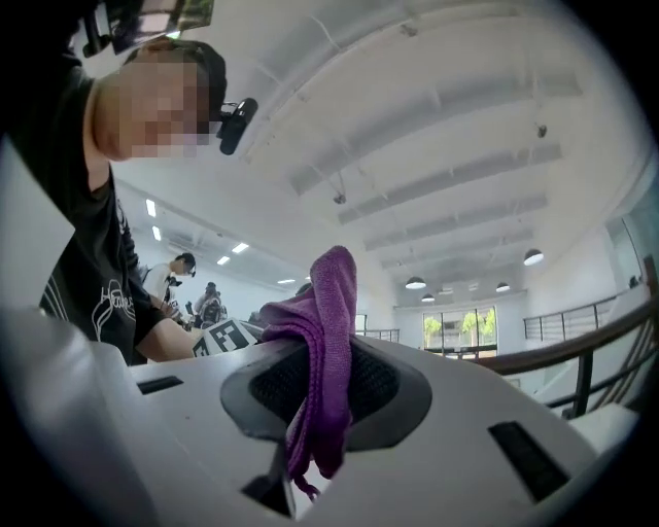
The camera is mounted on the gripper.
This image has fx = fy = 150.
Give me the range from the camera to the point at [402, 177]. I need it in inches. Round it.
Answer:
It's about 114 inches away.
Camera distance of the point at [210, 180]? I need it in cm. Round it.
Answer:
Approximately 197 centimeters.
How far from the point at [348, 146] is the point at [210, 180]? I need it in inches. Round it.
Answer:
Close to 92 inches.
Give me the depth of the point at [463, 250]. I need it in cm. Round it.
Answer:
Roughly 435 centimeters.
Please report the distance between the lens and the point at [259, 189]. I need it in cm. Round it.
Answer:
Somewhere near 262 centimeters.
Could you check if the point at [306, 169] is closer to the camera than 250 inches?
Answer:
Yes.
